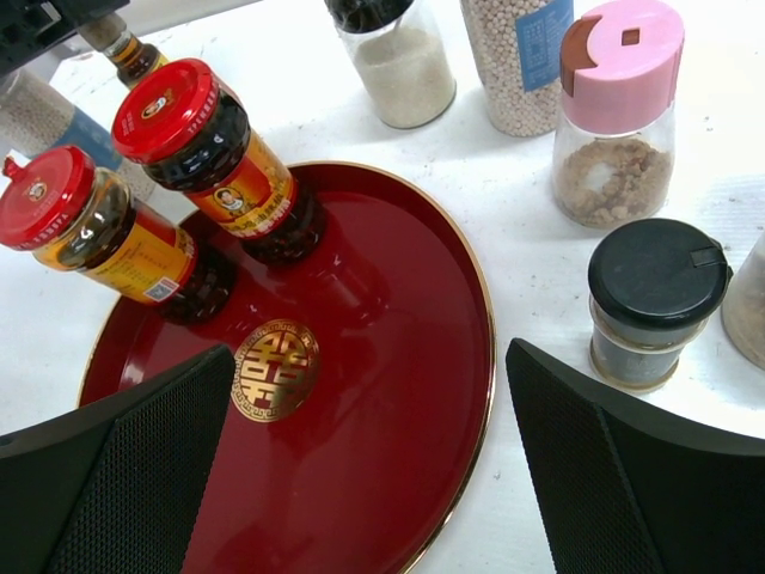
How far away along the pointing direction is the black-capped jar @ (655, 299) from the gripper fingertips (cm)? 1.2
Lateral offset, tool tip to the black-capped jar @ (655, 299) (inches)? 3.6 right
